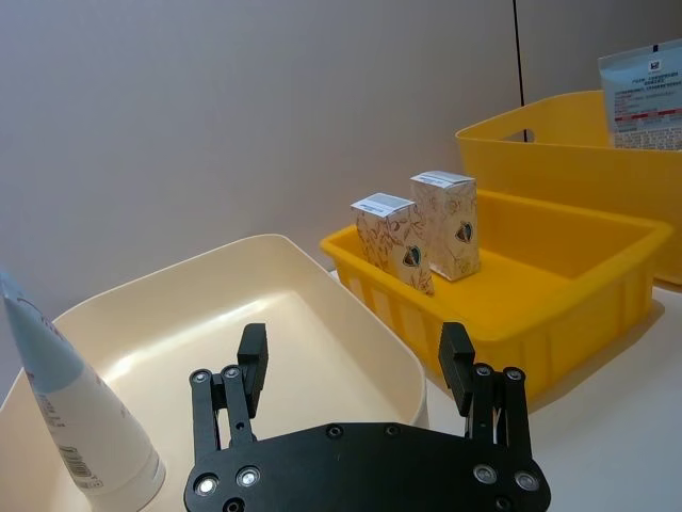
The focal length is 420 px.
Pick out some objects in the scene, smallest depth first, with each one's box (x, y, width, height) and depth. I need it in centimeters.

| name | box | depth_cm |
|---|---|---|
| white squeeze tube | [0, 273, 165, 239] | 25.4 |
| light blue plastic packet | [599, 38, 83, 112] | 34.1 |
| small floral box | [352, 193, 82, 101] | 36.6 |
| cream plastic bin | [0, 235, 425, 277] | 36.7 |
| yellow plastic basket | [456, 92, 226, 192] | 36.8 |
| yellow plastic basket | [321, 190, 350, 206] | 38.1 |
| small floral box | [411, 171, 69, 110] | 38.8 |

